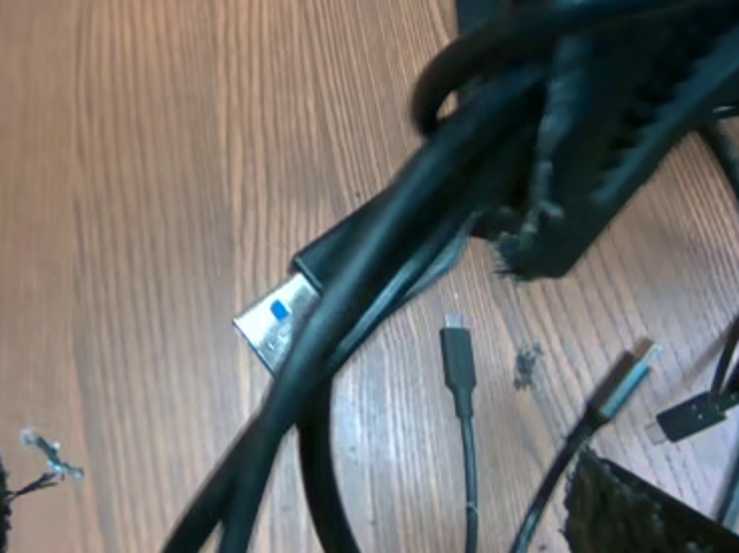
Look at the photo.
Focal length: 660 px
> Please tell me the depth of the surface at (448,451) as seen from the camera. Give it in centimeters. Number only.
38.8
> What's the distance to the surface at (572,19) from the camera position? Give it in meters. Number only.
0.090
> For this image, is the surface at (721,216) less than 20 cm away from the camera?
no
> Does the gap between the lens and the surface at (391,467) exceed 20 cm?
yes
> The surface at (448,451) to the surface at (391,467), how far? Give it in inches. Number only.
1.3
